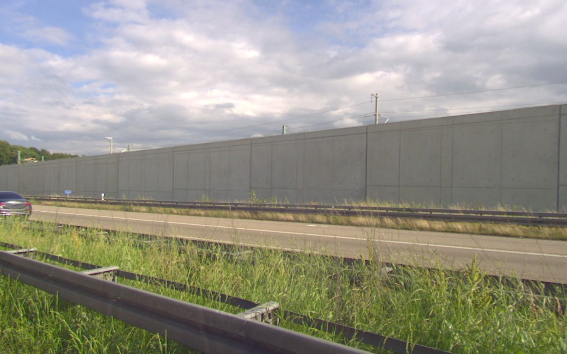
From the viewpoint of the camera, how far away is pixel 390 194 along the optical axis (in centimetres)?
2552

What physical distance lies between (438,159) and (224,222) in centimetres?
1274

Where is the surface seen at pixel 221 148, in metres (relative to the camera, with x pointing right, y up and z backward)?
(-5.34, 2.41, -34.53)

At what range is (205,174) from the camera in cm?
3569

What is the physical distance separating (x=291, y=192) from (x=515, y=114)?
14.7m

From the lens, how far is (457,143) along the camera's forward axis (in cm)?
2334

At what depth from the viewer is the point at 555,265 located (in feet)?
29.5

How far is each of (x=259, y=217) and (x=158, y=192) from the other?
64.4ft

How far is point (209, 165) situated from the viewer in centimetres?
3533

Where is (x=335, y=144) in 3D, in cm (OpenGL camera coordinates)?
(352, 220, -2800)

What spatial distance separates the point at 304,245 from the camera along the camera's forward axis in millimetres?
12105

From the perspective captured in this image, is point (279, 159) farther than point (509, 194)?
Yes

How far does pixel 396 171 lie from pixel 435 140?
2852 mm

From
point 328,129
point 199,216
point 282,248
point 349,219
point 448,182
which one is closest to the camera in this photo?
point 282,248

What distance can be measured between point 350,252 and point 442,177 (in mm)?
15309

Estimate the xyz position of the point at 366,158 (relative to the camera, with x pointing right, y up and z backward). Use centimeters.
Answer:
(530, 116, -2652)

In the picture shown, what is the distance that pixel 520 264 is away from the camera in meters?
9.02

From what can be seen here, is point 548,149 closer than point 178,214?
Yes

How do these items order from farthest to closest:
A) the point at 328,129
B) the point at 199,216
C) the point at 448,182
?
the point at 328,129, the point at 199,216, the point at 448,182

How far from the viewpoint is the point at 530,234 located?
15.6 meters

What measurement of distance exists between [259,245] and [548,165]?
16.7m

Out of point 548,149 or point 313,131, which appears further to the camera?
point 313,131

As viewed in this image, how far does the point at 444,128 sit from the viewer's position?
23753mm
